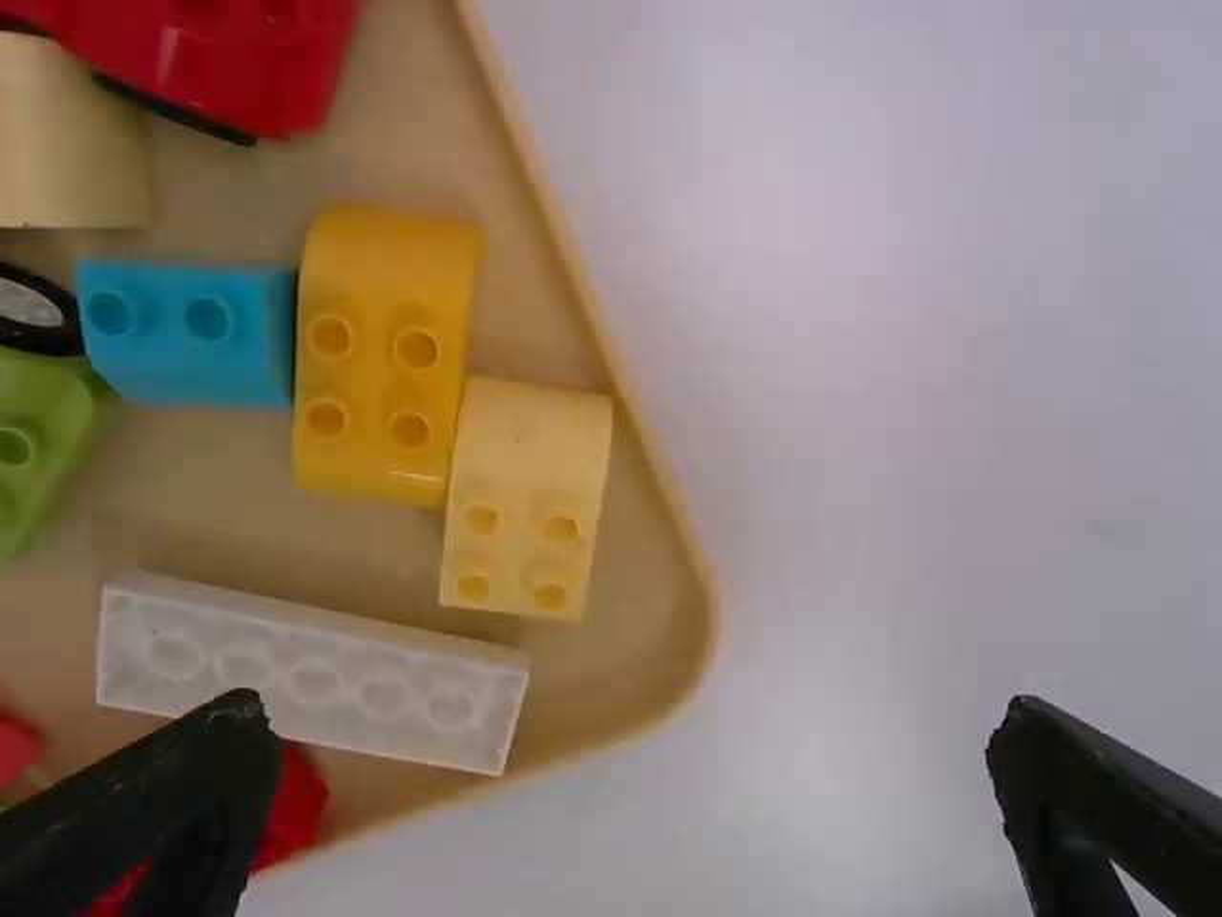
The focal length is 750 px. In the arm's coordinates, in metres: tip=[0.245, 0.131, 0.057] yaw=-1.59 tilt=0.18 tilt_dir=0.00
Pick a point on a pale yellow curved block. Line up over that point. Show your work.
Pale yellow curved block: pixel (529, 505)
Spot straight below the gripper: (631, 511)
Offset right in the image ≈ -0.020 m
Offset up in the image ≈ 0.010 m
Image right, in the arm's axes = (cos(yaw), sin(yaw)) = (cos(-1.59), sin(-1.59)) = (-0.019, -1.000)
Image up, in the arm's axes = (-sin(yaw), cos(yaw)) = (1.000, -0.019)
Move = offset right × image right + offset up × image up = -0.020 × (-0.019, -1.000) + 0.010 × (1.000, -0.019) = (0.010, 0.020) m
Goal = tip + move = (0.245, 0.131) + (0.010, 0.020) = (0.255, 0.151) m
Distance to move = √(0.010² + 0.020²) = 0.022 m
Lined up before moving (within 0.02 m)? 0.022 ≥ 0.02, so no
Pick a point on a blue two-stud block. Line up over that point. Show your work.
Blue two-stud block: pixel (184, 331)
Spot straight below the gripper: (631, 511)
Offset right in the image ≈ -0.079 m
Offset up in the image ≈ 0.046 m
Image right, in the arm's axes = (cos(yaw), sin(yaw)) = (cos(-1.59), sin(-1.59)) = (-0.019, -1.000)
Image up, in the arm's axes = (-sin(yaw), cos(yaw)) = (1.000, -0.019)
Move = offset right × image right + offset up × image up = -0.079 × (-0.019, -1.000) + 0.046 × (1.000, -0.019) = (0.048, 0.078) m
Goal = tip + move = (0.245, 0.131) + (0.048, 0.078) = (0.293, 0.209) m
Distance to move = √(0.048² + 0.078²) = 0.092 m
Lined up before moving (within 0.02 m)? 0.092 ≥ 0.02, so no
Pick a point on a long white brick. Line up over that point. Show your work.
Long white brick: pixel (316, 669)
Spot straight below the gripper: (631, 511)
Offset right in the image ≈ -0.073 m
Offset up in the image ≈ -0.033 m
Image right, in the arm's axes = (cos(yaw), sin(yaw)) = (cos(-1.59), sin(-1.59)) = (-0.019, -1.000)
Image up, in the arm's axes = (-sin(yaw), cos(yaw)) = (1.000, -0.019)
Move = offset right × image right + offset up × image up = -0.073 × (-0.019, -1.000) + (-0.033) × (1.000, -0.019) = (-0.032, 0.074) m
Goal = tip + move = (0.245, 0.131) + (-0.032, 0.074) = (0.213, 0.205) m
Distance to move = √((-0.032)² + 0.074²) = 0.081 m
Lined up before moving (within 0.02 m)? 0.081 ≥ 0.02, so no
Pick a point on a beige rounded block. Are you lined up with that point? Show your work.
Beige rounded block: pixel (75, 134)
Spot straight below the gripper: (631, 511)
Offset right in the image ≈ -0.100 m
Offset up in the image ≈ 0.081 m
Image right, in the arm's axes = (cos(yaw), sin(yaw)) = (cos(-1.59), sin(-1.59)) = (-0.019, -1.000)
Image up, in the arm's axes = (-sin(yaw), cos(yaw)) = (1.000, -0.019)
Move = offset right × image right + offset up × image up = -0.100 × (-0.019, -1.000) + 0.081 × (1.000, -0.019) = (0.083, 0.098) m
Goal = tip + move = (0.245, 0.131) + (0.083, 0.098) = (0.328, 0.229) m
Distance to move = √(0.083² + 0.098²) = 0.128 m
Lined up (within 0.02 m)? 0.128 ≥ 0.02, so no
